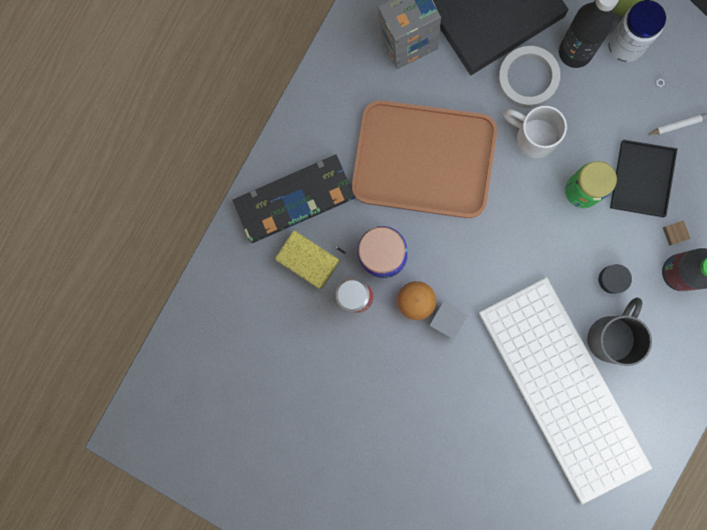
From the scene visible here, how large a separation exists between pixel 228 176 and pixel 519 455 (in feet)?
4.168

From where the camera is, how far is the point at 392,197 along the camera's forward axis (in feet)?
4.473

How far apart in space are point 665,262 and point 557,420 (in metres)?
0.322

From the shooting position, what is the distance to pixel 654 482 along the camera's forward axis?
1.299 m

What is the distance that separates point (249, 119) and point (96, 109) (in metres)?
0.457

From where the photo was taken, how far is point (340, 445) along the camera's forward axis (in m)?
1.343

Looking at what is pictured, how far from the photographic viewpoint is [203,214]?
2.251 metres

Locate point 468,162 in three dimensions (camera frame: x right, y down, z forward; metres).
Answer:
(0.200, -0.179, 1.358)

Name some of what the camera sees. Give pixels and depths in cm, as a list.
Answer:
- can (353,295): 122.5 cm
- tray (643,178): 133.2 cm
- keyboard (565,390): 130.7 cm
- box (293,199): 135.5 cm

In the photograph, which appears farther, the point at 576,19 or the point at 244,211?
the point at 244,211

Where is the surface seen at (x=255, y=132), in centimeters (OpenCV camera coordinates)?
(-28.1, -38.1, 225.6)

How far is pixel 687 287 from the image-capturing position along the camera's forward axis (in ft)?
4.101

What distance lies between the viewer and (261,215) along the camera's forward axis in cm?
135.7

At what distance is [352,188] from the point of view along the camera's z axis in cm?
135.9

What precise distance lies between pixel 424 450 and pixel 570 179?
51.8cm

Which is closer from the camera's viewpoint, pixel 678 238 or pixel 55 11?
pixel 678 238

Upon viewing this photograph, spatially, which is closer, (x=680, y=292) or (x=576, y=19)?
(x=576, y=19)

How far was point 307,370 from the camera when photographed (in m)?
1.357
